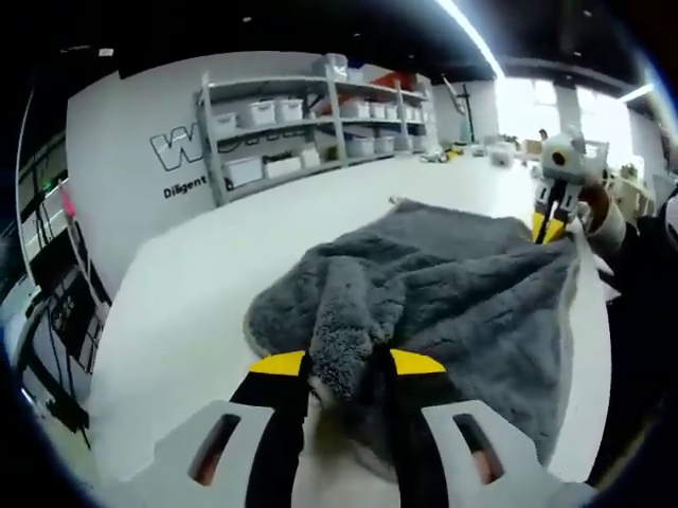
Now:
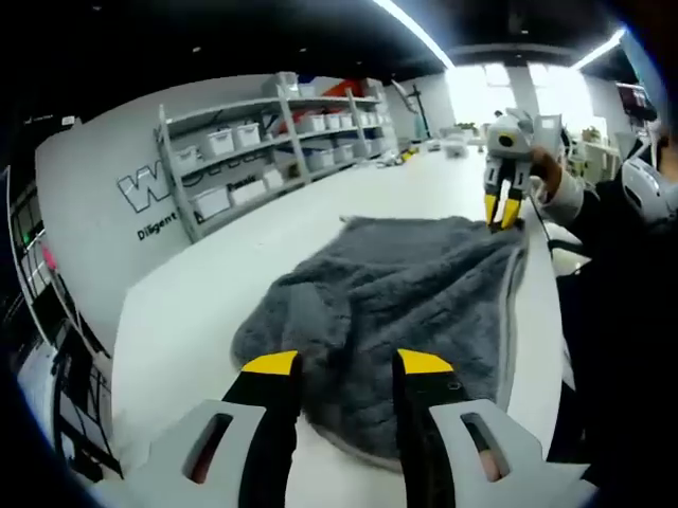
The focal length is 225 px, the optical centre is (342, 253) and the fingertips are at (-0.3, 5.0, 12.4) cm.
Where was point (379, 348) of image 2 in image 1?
[438, 346]
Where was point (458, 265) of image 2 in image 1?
[521, 265]
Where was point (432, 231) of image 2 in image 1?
[488, 228]
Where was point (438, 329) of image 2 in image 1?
[501, 332]
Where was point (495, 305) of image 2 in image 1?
[556, 315]
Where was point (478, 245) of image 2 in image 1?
[539, 249]
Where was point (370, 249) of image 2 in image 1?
[421, 234]
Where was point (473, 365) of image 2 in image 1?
[541, 377]
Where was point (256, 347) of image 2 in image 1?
[279, 321]
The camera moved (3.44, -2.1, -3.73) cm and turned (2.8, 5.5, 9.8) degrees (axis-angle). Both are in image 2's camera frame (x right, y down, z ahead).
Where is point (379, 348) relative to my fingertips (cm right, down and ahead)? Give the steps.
In image 1: (438, 346)
Lens distortion: too large to triangulate
Depth ≈ 18.2 cm
Right of the camera ≈ 3.2 cm
Down from the camera ≈ 8.3 cm
From the fingertips = (right, down, depth) − fingertips = (3.2, 8.3, 18.2) − (-0.3, 5.0, 12.4) = (3.5, 3.3, 5.8) cm
Between the fingers? no
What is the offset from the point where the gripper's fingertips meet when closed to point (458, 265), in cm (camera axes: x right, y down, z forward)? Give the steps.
In image 1: (521, 265)
Lens distortion: too large to triangulate
Depth ≈ 22.8 cm
Right of the camera ≈ 12.9 cm
Down from the camera ≈ 1.3 cm
From the fingertips = (right, down, depth) − fingertips = (12.9, 1.3, 22.8) − (-0.3, 5.0, 12.4) = (13.2, -3.7, 10.4) cm
Between the fingers? no
